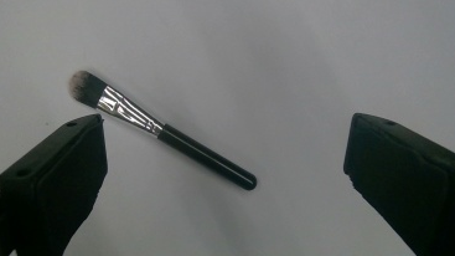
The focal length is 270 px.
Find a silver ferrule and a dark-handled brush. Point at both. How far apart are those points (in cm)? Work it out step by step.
Silver ferrule: pixel (115, 105), depth ≈ 18.3 cm
Dark-handled brush: pixel (89, 91), depth ≈ 17.4 cm
Gap across the image ≈ 1.7 cm
Depth gap = 18.3 − 17.4 = 0.9 cm
Total distance = √(gap across the image² + depth gap²) = √(1.7² + 0.9²) = 1.9 cm
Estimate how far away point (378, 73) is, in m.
0.212
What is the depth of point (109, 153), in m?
0.181
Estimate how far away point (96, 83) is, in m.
0.175
